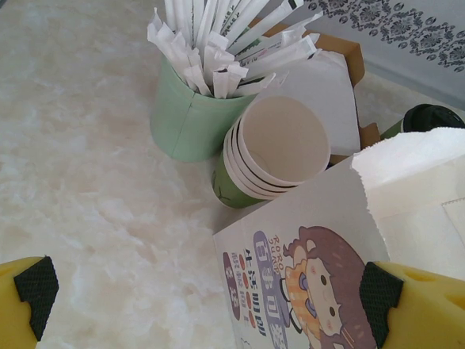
The straight-line distance between the gripper tips and the black lid is 40.4 cm.
From the lens, the pale green cup is about 31.8 cm away.
Relative to my fingers, the pale green cup is on my left.
